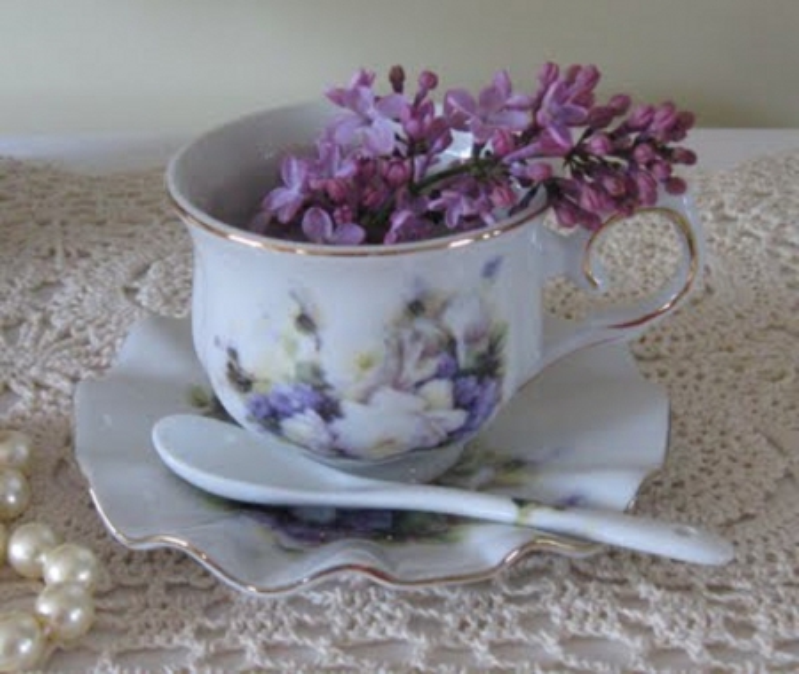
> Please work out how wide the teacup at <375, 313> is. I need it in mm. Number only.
82
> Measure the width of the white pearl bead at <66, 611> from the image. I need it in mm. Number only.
13
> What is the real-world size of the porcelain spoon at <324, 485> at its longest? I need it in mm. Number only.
137
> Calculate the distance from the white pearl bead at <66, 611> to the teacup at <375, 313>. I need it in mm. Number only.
94
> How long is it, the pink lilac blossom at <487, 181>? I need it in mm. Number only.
97
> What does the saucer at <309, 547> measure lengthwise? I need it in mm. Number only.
138
